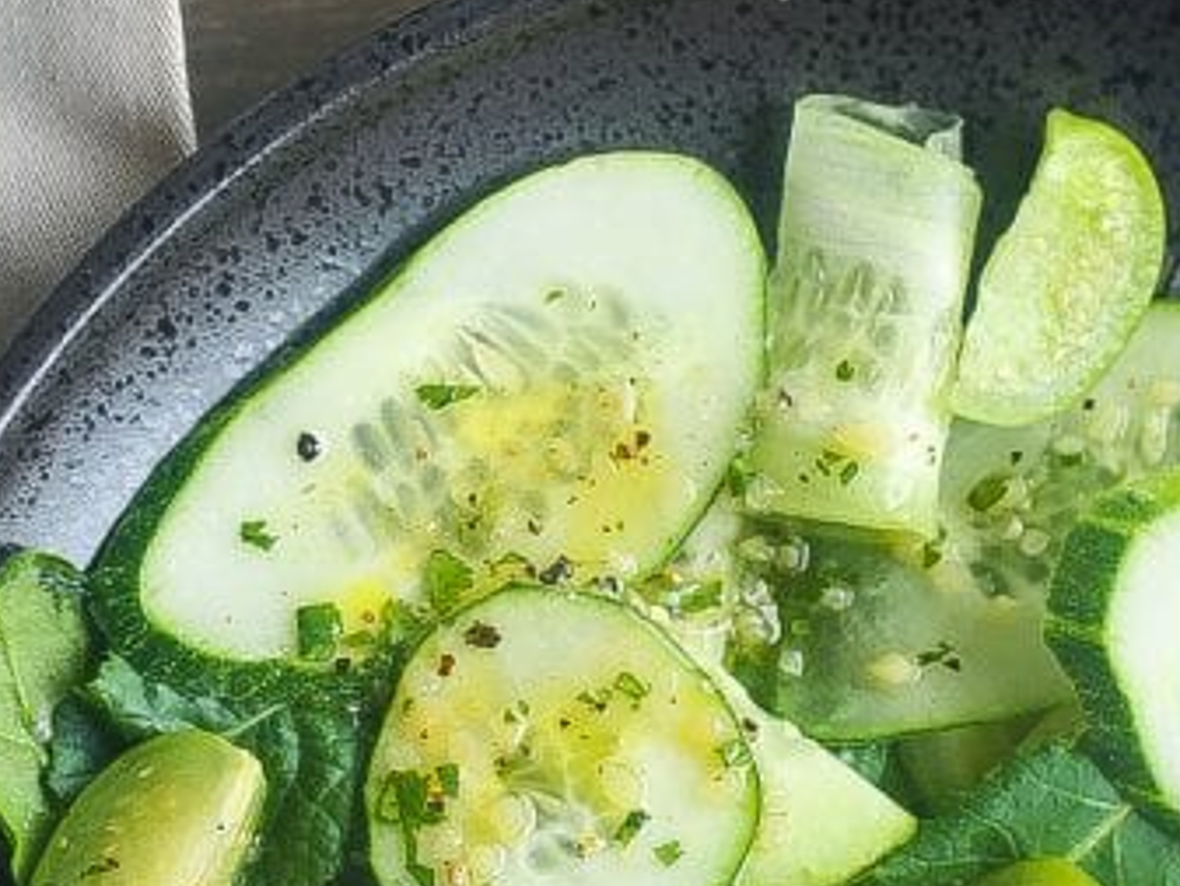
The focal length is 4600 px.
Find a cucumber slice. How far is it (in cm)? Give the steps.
Position in the image: (467, 418)
Endpoints: (110, 628), (754, 250)
Span in the image = sqrt((754 - 110)^2 + (628 - 250)^2) = 747 px
Actual span: about 8.1 cm
Distance = focal length * actual span / span in the image = 4600 * 8.1 / 747 = 49.9 cm
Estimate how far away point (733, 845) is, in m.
0.484
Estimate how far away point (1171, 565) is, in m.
0.491
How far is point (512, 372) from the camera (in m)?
0.504
